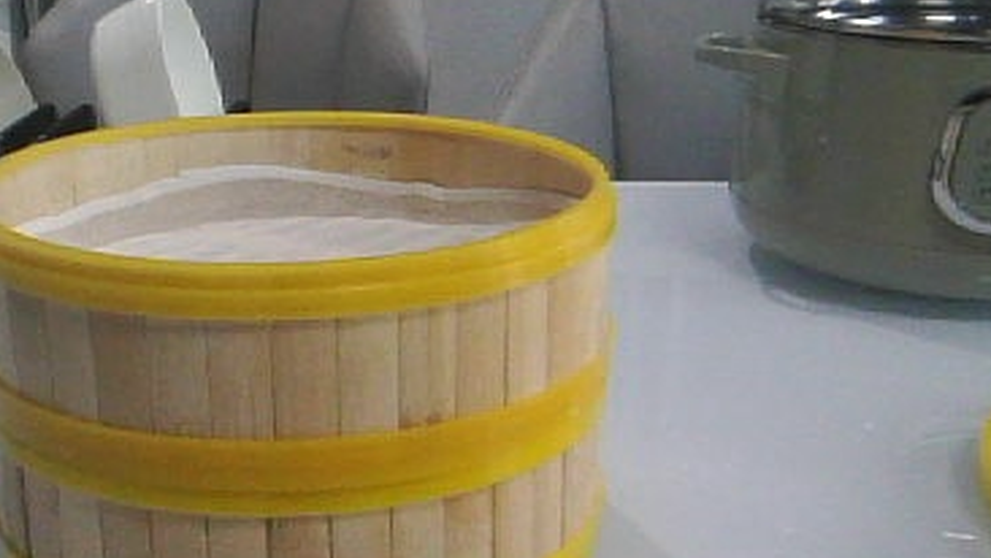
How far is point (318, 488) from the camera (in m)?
0.379
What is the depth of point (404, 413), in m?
0.377
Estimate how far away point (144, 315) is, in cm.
36.3
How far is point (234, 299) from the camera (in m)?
0.358
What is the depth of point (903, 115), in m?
0.654
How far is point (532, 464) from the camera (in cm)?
41.0
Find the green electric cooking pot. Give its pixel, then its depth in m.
(949, 169), 0.642 m
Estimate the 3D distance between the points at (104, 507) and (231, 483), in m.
0.044
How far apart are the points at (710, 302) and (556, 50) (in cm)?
41.8
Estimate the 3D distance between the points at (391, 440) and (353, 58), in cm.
119.9
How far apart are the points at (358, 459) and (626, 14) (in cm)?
82.2
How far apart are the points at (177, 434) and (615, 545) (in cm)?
17.9
